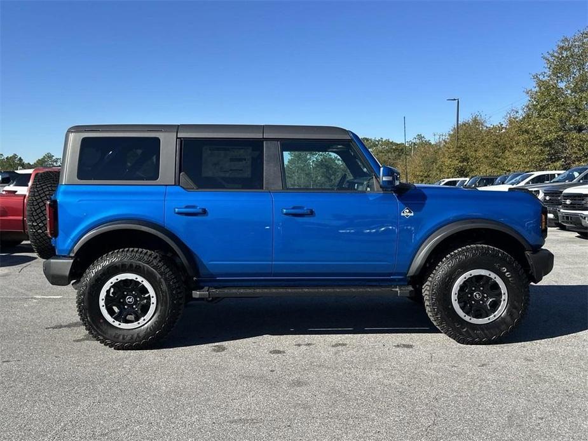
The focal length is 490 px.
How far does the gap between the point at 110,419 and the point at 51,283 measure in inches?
67.9

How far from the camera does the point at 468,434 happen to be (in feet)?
9.27

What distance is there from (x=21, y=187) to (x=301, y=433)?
9.39 metres

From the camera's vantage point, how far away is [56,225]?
4.22 meters

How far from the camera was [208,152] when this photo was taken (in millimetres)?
4480

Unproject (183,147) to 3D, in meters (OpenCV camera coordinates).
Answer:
(-1.01, -0.67, 4.43)

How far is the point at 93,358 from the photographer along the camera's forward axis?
407 cm

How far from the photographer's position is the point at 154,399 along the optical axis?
3.29m

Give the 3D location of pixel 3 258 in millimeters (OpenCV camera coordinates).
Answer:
(-5622, 744, 9398)

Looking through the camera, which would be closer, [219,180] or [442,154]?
[219,180]

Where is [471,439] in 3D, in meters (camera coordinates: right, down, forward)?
(1.01, 1.25, 2.77)

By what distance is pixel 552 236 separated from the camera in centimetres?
1248

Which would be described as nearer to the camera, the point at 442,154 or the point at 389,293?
the point at 389,293

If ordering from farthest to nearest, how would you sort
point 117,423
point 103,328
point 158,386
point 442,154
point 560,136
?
point 442,154 → point 560,136 → point 103,328 → point 158,386 → point 117,423

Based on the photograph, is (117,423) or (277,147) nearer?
(117,423)

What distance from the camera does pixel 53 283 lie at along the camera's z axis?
4246 mm

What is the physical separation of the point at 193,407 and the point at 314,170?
231 centimetres

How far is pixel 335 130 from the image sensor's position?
4551 millimetres

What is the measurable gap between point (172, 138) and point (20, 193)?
6.91m

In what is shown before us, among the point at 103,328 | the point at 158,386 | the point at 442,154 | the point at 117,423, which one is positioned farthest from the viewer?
the point at 442,154

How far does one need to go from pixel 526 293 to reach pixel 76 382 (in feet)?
12.5

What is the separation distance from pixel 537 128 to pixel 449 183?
5.69 meters

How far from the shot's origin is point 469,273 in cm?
433
